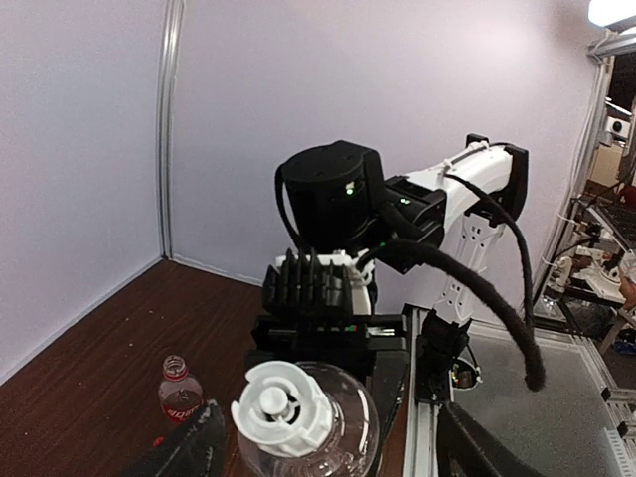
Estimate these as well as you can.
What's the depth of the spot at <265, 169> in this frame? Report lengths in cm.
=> Its depth is about 77.4 centimeters.
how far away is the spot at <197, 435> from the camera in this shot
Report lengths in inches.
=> The spot at <197, 435> sits about 2.9 inches away.
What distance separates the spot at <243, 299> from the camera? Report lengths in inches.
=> It's about 30.6 inches away.
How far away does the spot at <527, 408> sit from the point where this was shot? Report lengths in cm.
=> It's about 53.5 centimeters away.
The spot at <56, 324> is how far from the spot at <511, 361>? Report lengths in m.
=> Around 1.021 meters.
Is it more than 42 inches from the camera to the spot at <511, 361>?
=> no
